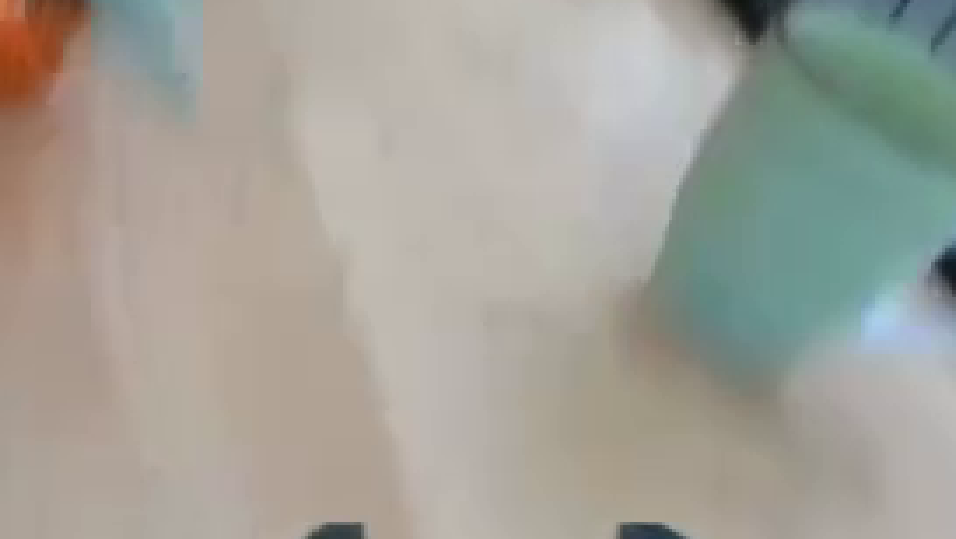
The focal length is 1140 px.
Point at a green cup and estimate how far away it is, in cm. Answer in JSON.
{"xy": [856, 152], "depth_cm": 33.1}
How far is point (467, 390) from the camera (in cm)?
34.2
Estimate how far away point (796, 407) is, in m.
0.399
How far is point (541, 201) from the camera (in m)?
0.431
